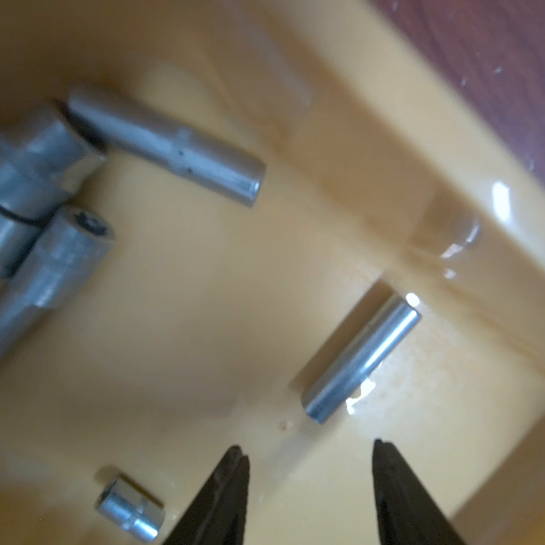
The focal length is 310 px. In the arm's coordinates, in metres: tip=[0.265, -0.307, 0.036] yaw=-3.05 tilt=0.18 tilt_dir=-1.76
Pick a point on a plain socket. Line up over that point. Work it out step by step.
Plain socket: pixel (360, 361)
Spot straight below the gripper: (313, 417)
Error right in the picture ≈ 0.016 m
Error up in the picture ≈ 0.020 m
Picture right, in the arm's axes = (cos(yaw), sin(yaw)) = (cos(-3.05), sin(-3.05)) = (-0.996, -0.091)
Picture up, in the arm's axes = (-sin(yaw), cos(yaw)) = (0.091, -0.996)
Move = error right × picture right + error up × picture up = 0.016 × (-0.996, -0.091) + 0.020 × (0.091, -0.996) = (-0.014, -0.021) m
Goal = tip + move = (0.265, -0.307) + (-0.014, -0.021) = (0.251, -0.328) m
Distance to move = √((-0.014)² + (-0.021)²) = 0.025 m
Lined up to begin with (within 0.02 m)? 0.025 ≥ 0.02, so no
